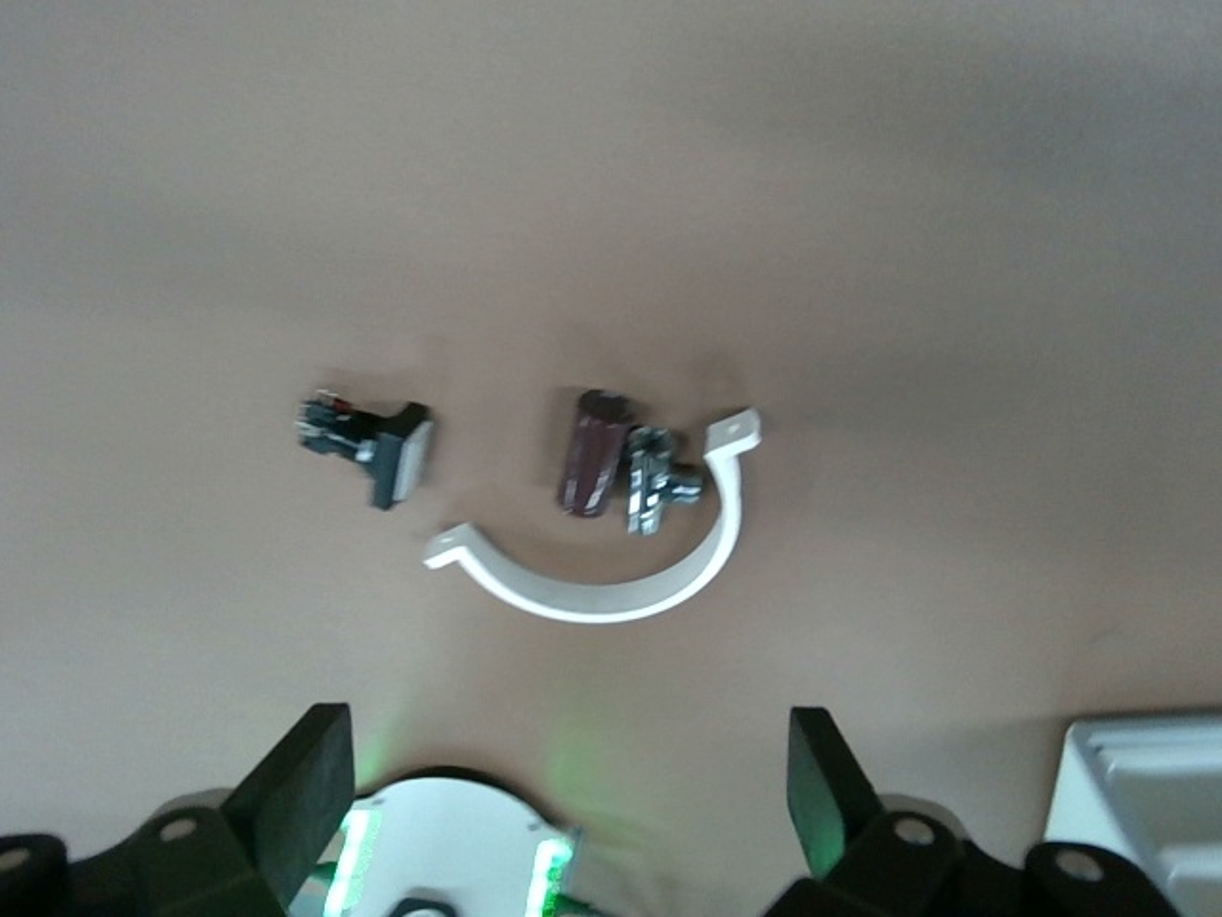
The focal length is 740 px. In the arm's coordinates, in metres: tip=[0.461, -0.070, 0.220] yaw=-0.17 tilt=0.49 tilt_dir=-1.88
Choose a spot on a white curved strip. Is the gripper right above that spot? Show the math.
White curved strip: at (558, 600)
Spot straight below the gripper: (625, 341)
Error right in the picture ≈ -0.041 m
Error up in the picture ≈ -0.158 m
Picture right, in the arm's axes = (cos(yaw), sin(yaw)) = (cos(-0.17), sin(-0.17)) = (0.986, -0.169)
Picture up, in the arm's axes = (-sin(yaw), cos(yaw)) = (0.169, 0.986)
Move = error right × picture right + error up × picture up = -0.041 × (0.986, -0.169) + (-0.158) × (0.169, 0.986) = (-0.067, -0.149) m
New position = tip + move = (0.461, -0.070) + (-0.067, -0.149) = (0.394, -0.219) m
Length of the move = √((-0.067)² + (-0.149)²) = 0.163 m
Lined up (within 0.02 m)? 0.163 ≥ 0.02, so no
